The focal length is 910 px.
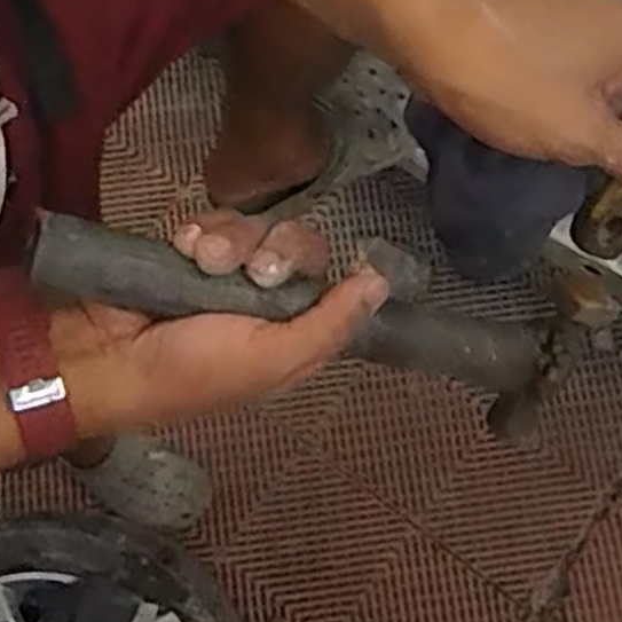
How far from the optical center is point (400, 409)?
1368mm

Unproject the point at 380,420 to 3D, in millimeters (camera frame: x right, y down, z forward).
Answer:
(106, 167, 1367)

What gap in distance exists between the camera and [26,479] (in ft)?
4.580

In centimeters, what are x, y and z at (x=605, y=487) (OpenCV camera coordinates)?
(43.9, 26.3, 132.7)

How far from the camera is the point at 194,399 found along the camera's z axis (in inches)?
15.04

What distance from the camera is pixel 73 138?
21.04 inches

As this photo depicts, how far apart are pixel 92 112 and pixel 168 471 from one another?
0.844 metres

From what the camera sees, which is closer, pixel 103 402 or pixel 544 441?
pixel 103 402

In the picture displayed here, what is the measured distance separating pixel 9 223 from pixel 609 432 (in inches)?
41.84

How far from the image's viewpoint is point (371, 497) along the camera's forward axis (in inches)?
52.73

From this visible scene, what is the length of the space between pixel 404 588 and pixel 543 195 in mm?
1018

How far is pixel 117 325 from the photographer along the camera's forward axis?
38.7 centimetres

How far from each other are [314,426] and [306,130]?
625mm

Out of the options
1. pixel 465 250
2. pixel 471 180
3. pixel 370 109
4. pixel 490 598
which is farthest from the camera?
pixel 490 598

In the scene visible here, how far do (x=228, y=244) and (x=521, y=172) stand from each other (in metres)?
0.129

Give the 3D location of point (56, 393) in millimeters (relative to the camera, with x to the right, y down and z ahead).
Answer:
(-102, 33, 367)

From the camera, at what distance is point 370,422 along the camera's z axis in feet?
4.486

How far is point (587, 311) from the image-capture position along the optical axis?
439 millimetres

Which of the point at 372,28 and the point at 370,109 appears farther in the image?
the point at 370,109

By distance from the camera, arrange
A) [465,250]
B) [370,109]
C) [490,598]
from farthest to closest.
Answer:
[490,598]
[370,109]
[465,250]

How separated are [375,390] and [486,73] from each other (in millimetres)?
1045

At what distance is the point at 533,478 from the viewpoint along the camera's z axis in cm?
133.4

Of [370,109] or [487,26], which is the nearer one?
[487,26]
